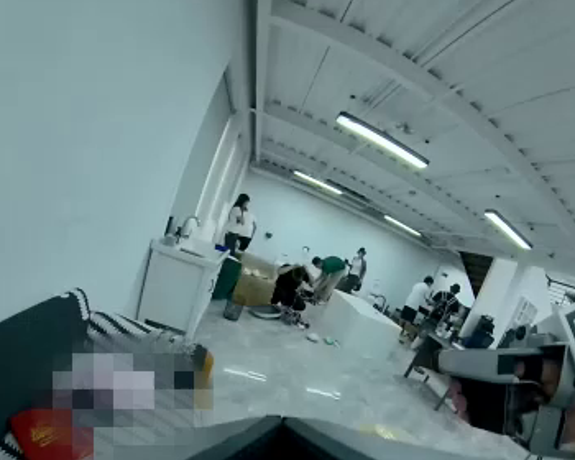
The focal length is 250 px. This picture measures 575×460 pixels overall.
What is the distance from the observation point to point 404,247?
206.27 inches

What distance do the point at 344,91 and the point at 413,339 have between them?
4.560m

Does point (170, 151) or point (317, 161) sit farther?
point (317, 161)

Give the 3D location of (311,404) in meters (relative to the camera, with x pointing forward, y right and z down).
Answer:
(1.618, 0.202, 1.357)

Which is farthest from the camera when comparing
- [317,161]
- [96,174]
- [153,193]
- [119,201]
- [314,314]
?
[317,161]

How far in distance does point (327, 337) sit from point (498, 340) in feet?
11.562

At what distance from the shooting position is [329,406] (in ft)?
5.448

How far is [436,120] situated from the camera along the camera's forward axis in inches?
95.92

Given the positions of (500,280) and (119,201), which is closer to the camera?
(119,201)

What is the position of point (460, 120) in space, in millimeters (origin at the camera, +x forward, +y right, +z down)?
(1944, 1467, -1021)

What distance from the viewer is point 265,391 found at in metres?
1.601

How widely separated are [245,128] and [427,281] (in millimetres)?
4594

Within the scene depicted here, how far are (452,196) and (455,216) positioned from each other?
813mm

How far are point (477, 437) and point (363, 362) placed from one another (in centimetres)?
168.3

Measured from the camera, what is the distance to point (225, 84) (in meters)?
2.713

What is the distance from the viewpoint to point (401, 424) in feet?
5.477

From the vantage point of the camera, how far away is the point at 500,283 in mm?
4273

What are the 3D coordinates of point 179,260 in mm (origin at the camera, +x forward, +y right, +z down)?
(1684, -766, 192)

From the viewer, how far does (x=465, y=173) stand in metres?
3.069

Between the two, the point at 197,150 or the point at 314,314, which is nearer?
the point at 197,150

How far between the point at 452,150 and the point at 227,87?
2683 millimetres

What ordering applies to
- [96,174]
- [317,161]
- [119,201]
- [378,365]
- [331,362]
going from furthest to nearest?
[317,161]
[378,365]
[331,362]
[119,201]
[96,174]

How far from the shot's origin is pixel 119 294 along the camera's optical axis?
1.292 meters
